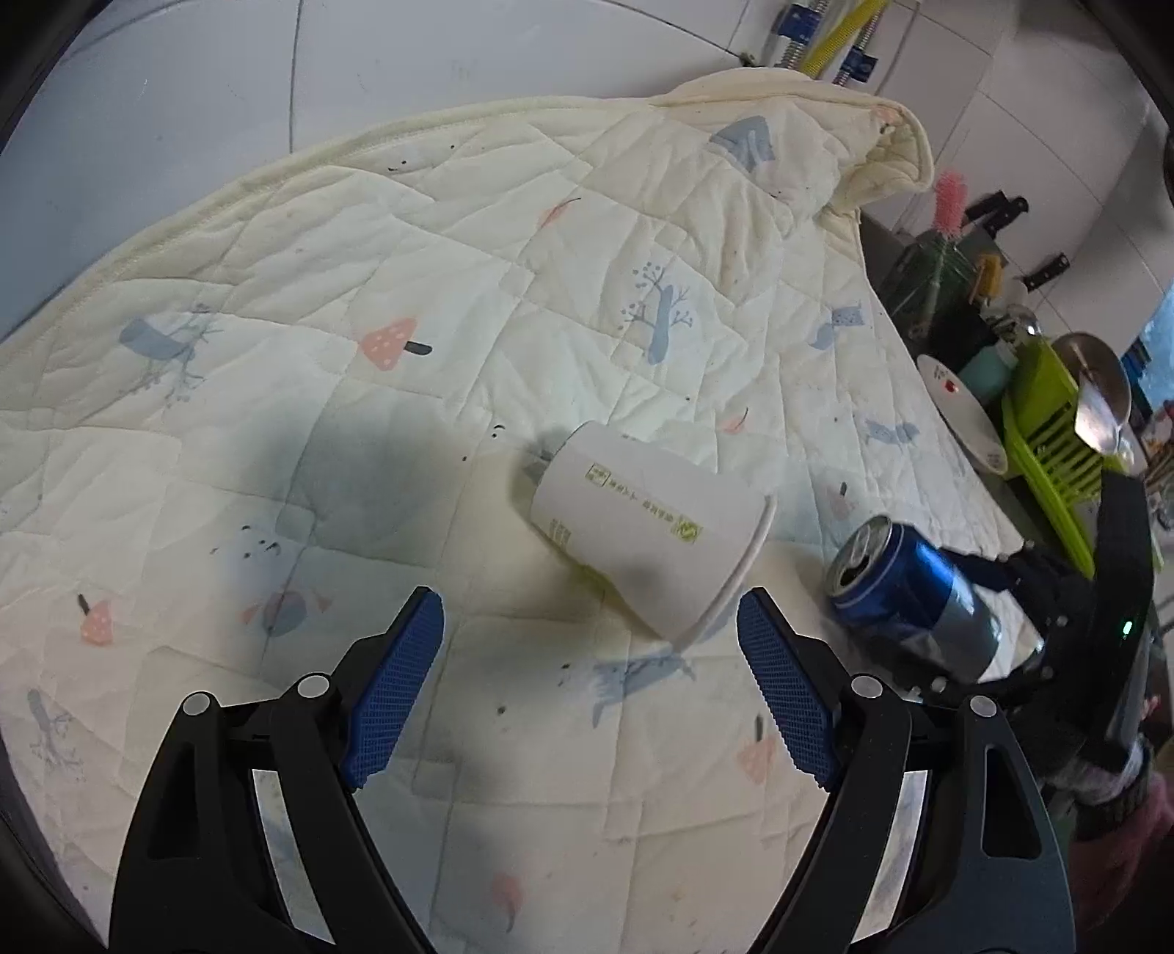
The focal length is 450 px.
A grasp on the white paper cup at (674,534) requires a jaw opening of about six centimetres.
Lengthwise, the white paper cup at (674,534) comes in at around eight centimetres.
The distance from the camera to the quilted blanket at (299,405) is seventeen centimetres.
The range from the camera to the white paper cup at (674,534) is sixteen centimetres.
